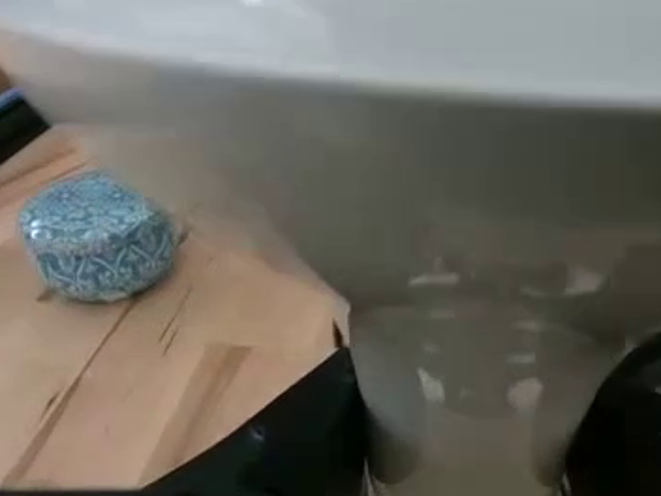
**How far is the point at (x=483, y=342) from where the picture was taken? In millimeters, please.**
The camera is 62 mm from the point at (x=483, y=342).

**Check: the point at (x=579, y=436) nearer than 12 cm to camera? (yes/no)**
yes

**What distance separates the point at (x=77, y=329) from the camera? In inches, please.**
Looks like 10.7 in.

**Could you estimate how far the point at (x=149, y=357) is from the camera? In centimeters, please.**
The depth is 25.6 cm.

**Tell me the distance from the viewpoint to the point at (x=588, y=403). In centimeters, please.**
I'd estimate 7.4 cm.

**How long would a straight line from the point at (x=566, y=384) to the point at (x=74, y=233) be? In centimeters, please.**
Estimated: 23.2 cm.

